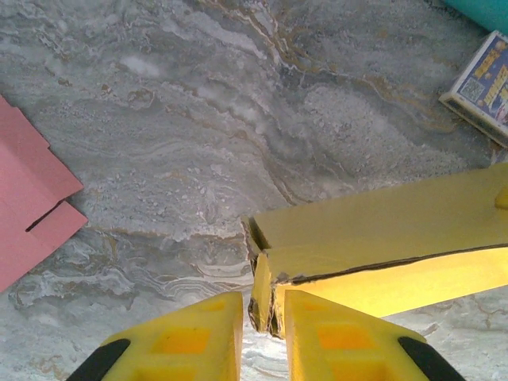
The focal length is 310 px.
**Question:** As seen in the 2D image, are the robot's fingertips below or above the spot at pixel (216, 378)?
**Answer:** Above

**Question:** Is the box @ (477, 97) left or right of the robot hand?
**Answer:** Right

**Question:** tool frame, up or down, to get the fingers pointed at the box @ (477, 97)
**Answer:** Up

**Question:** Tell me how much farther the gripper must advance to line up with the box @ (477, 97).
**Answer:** Around 17.6 centimetres

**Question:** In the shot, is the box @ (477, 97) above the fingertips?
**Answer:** Yes

